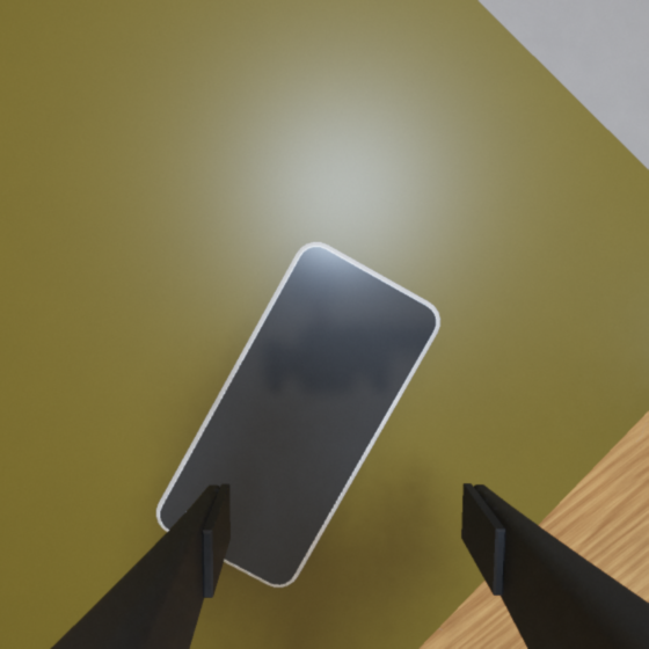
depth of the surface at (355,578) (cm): 25.8
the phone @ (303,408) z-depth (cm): 24.4
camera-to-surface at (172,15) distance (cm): 23.9
